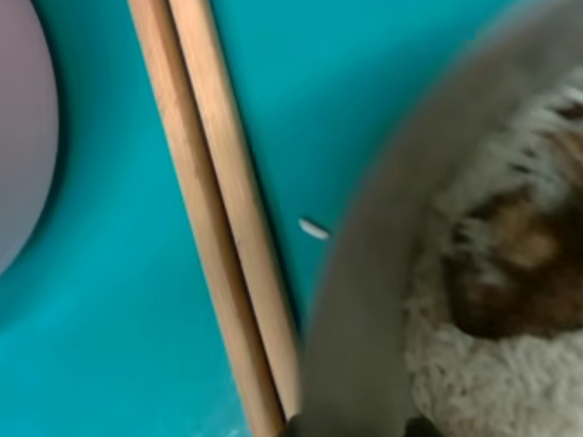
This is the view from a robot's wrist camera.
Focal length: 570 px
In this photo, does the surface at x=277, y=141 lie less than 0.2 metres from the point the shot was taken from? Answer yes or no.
Yes.
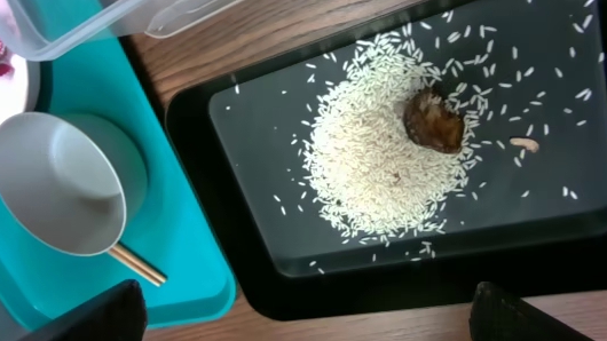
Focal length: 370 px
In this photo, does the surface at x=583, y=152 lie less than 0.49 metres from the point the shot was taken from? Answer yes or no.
Yes.
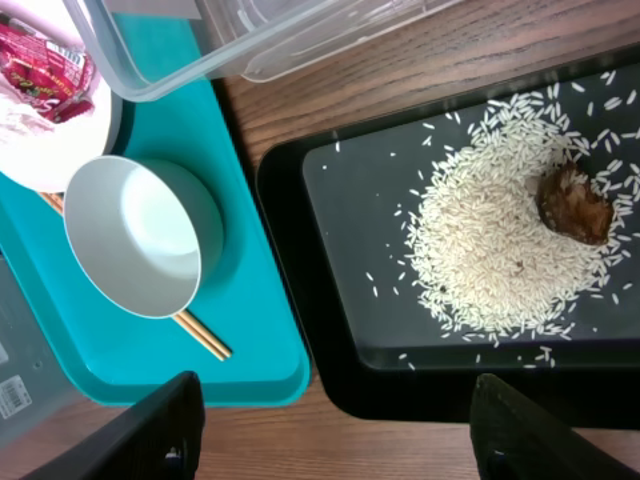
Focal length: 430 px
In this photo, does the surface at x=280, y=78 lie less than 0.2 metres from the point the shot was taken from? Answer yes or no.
No.
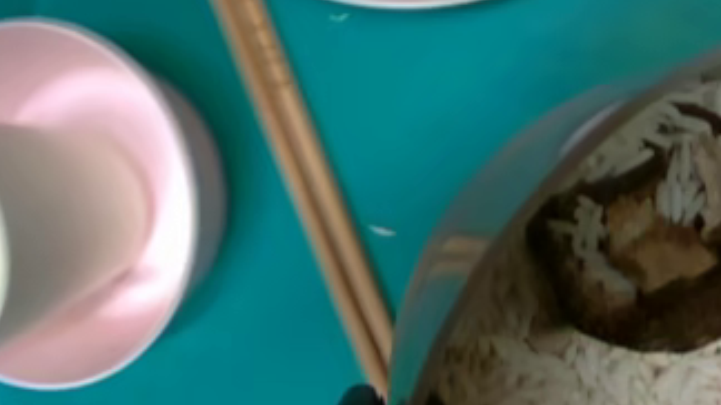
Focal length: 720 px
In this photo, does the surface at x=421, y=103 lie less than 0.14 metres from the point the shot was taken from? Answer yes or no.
No.
